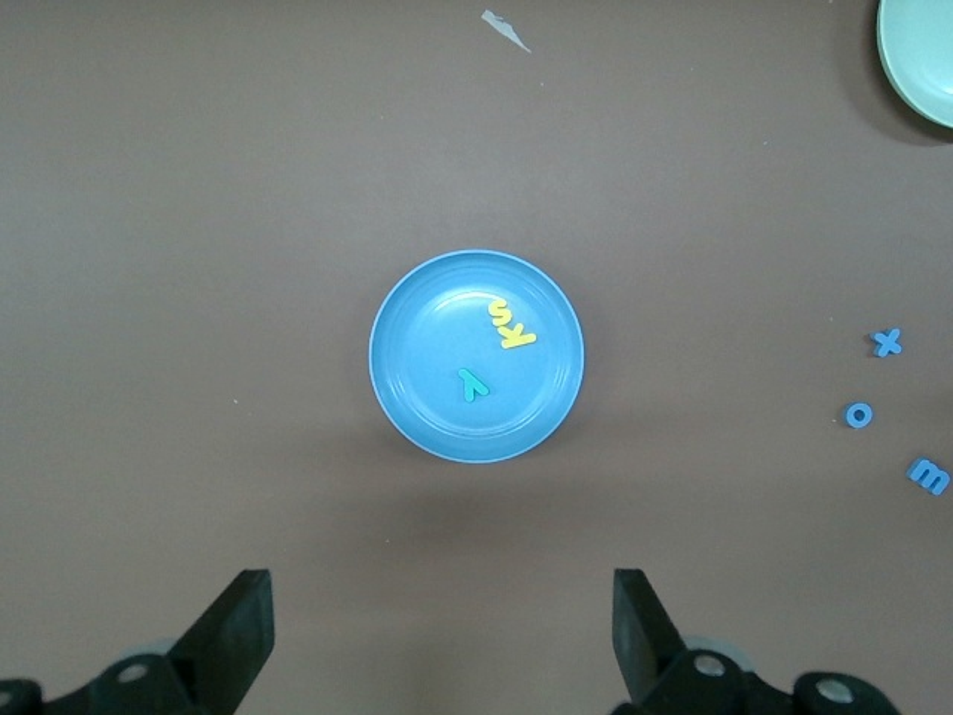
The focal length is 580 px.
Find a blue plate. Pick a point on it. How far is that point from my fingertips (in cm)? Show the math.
Where the fingertips would meet: pixel (444, 582), depth ≈ 16.4 cm
Blue plate: pixel (478, 350), depth ≈ 54.1 cm
Ahead = object depth - fingertip depth = 54.1 - 16.4 = 37.7 cm
Right of the fingertips ≈ 0.8 cm
Down from the fingertips ≈ -7.5 cm
Distance = √(ahead² + right² + down²) = √(37.7² + 0.8² + (-7.5)²) = 38.4 cm
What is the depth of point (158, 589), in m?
0.578
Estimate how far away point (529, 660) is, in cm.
58.6
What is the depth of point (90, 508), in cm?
56.8
